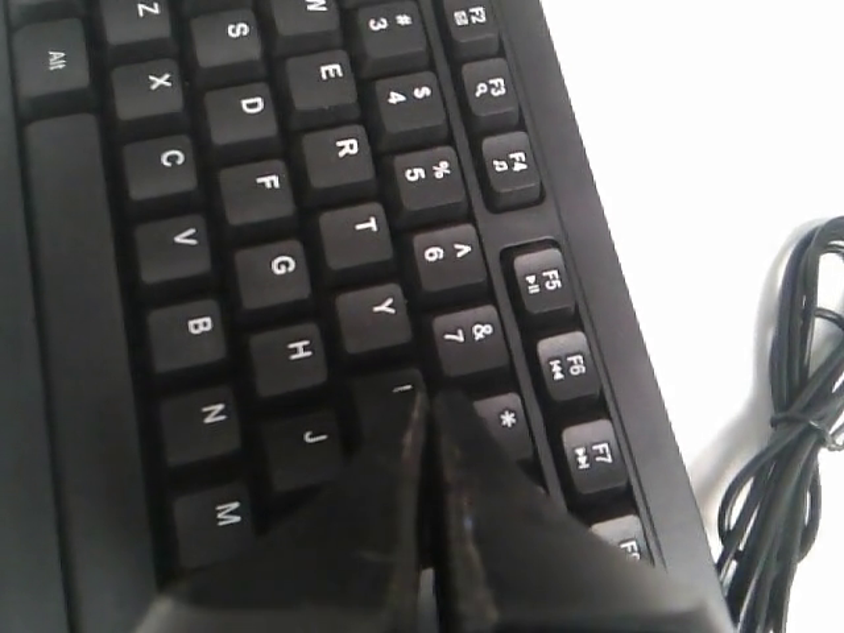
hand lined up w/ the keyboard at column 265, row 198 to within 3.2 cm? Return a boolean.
False
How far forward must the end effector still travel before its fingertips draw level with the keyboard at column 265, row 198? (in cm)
3.9 cm
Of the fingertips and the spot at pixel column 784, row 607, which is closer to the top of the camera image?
The fingertips
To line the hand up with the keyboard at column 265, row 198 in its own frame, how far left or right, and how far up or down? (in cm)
Left by 3.5 cm, up by 4.3 cm
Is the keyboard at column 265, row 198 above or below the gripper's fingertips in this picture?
Above
